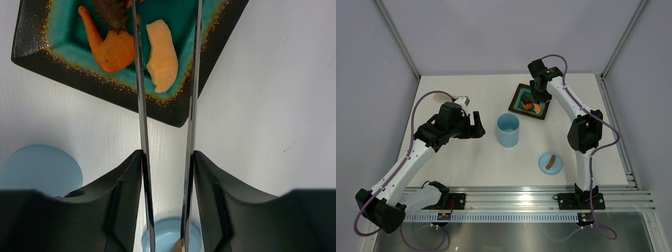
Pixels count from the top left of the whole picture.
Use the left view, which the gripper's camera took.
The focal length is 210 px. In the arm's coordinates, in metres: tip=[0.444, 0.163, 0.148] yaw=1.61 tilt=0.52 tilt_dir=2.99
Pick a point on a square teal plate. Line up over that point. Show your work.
Square teal plate: at (31, 52)
Spot straight below the gripper: (158, 110)
Gap right in the picture ~ -0.134 m
Gap up in the picture ~ 0.071 m
Picture right, in the arm's axes = (cos(yaw), sin(yaw)) = (cos(1.61), sin(1.61)) = (-0.039, 0.999)
Picture up, in the arm's axes = (-sin(yaw), cos(yaw)) = (-0.999, -0.039)
Move = gap right * picture right + gap up * picture up = -0.134 * (-0.039, 0.999) + 0.071 * (-0.999, -0.039) = (-0.066, -0.137) m
New position = tip + move = (0.444, 0.163) + (-0.066, -0.137) = (0.378, 0.026) m
Length of the move = sqrt((-0.066)**2 + (-0.137)**2) = 0.152 m
Already lined up (within 0.02 m)? 0.152 >= 0.02, so no
